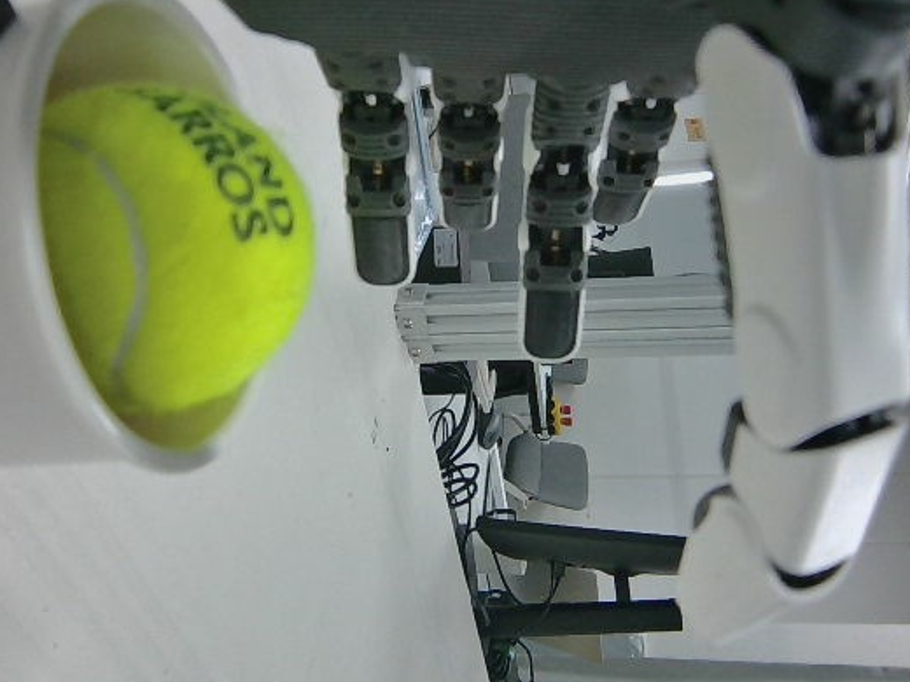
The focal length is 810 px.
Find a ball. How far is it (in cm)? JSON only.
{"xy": [174, 207], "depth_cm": 14.7}
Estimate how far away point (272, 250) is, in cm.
15.9
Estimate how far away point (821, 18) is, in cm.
7.1
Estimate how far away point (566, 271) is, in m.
0.22
